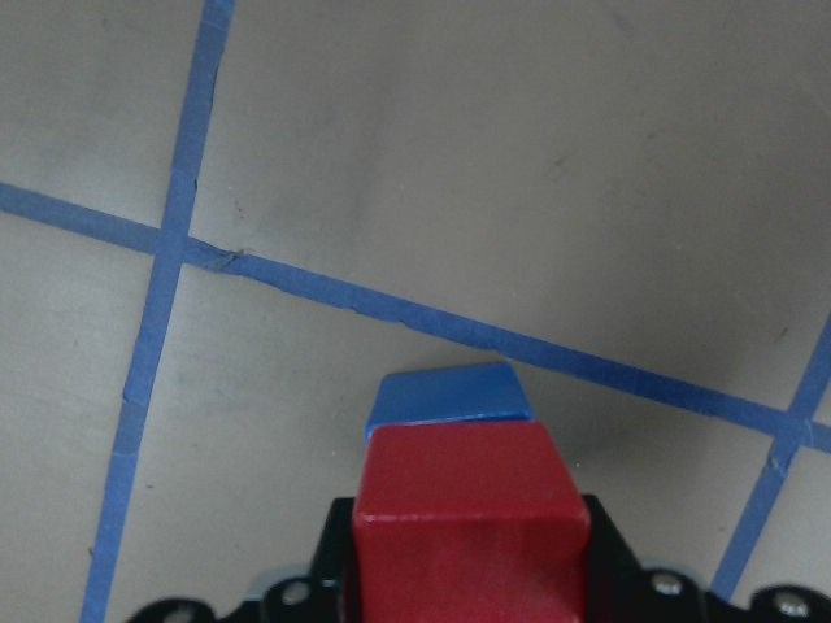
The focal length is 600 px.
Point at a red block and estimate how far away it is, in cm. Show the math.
Location: (471, 518)
Edges: (353, 522), (588, 522)
Span in pixels = 588 - 353 = 235 px
True span ≈ 4.9 cm
Depth = focal length × true span / span in pixels = 600 × 4.9 / 235 = 12.5 cm
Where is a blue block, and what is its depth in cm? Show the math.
Location: (486, 392)
Edges: (373, 409), (521, 388)
Span in pixels = √((521 - 373)² + (409 - 388)²) = 149 px
True span ≈ 4.7 cm
Depth = focal length × true span / span in pixels = 600 × 4.7 / 149 = 18.9 cm
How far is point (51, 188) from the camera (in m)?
0.21
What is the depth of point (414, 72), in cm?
20.1
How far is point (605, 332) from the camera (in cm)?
21.5
